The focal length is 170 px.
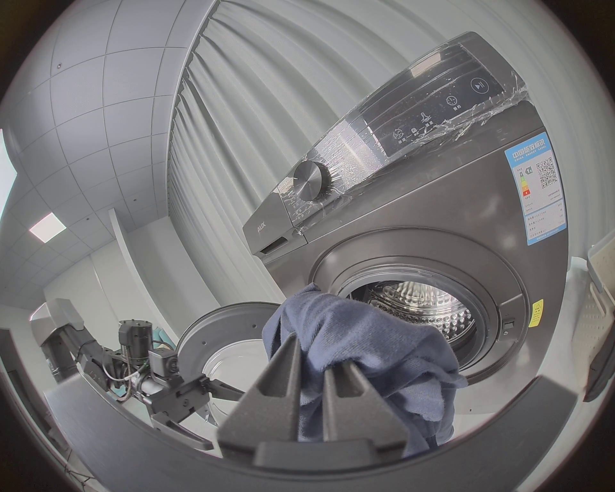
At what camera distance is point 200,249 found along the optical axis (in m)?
2.540

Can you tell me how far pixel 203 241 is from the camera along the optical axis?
228.4cm

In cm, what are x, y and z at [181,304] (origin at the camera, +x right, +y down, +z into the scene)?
(-277.1, 129.6, 297.5)

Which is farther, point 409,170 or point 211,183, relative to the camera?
point 211,183

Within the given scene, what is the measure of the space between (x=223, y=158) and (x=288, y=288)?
4.011 feet

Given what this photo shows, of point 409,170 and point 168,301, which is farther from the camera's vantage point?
point 168,301

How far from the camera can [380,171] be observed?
17.4 centimetres

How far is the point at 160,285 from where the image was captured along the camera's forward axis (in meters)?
2.818

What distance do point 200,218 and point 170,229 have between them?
2327mm

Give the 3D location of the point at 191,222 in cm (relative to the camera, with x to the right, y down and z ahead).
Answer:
(-187.8, -37.0, 231.3)

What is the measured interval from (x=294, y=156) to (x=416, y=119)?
78.6cm

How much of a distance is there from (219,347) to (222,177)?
4.375ft

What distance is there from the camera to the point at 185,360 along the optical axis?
11.60 inches

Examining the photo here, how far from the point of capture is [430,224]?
0.172m

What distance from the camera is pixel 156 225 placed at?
10.200 feet

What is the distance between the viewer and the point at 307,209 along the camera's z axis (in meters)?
0.264

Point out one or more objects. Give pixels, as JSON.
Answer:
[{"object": "laundry basket", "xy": [592, 307]}]

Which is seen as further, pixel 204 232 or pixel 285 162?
pixel 204 232
